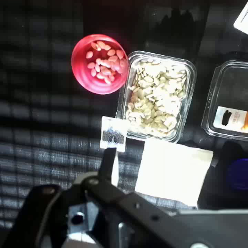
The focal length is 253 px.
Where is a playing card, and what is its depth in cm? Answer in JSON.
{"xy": [113, 134], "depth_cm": 63.6}
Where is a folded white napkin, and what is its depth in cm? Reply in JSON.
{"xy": [174, 172], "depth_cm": 65.5}
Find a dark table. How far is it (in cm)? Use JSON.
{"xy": [3, 102], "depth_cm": 64.3}
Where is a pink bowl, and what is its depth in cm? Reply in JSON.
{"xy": [84, 76], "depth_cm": 56.4}
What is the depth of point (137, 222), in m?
0.08
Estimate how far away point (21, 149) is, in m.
0.69
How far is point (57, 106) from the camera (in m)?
0.63
